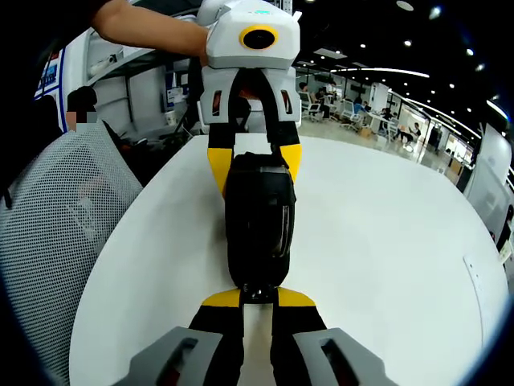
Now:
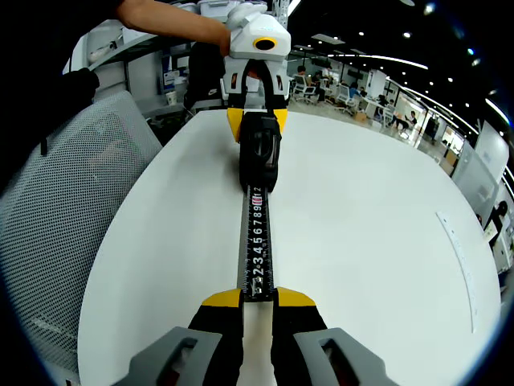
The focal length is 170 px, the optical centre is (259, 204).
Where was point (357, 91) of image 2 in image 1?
[362, 106]
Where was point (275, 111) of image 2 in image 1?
[282, 149]
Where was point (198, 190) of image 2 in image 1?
[175, 270]
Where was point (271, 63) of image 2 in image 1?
[271, 72]
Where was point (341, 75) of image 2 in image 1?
[344, 91]
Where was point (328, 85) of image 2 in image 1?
[333, 101]
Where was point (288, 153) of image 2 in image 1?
[300, 203]
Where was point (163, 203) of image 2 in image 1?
[133, 284]
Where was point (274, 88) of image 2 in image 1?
[279, 112]
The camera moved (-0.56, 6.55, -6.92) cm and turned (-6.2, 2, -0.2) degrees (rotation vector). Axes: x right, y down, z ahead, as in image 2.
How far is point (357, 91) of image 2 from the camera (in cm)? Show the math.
Same point in image 1: (362, 106)
Lens distortion: too large to triangulate
Depth by eye ~ 332.8 cm
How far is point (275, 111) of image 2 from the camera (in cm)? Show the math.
Same point in image 1: (282, 149)
Lens distortion: too large to triangulate
Depth by eye ~ 21.6 cm
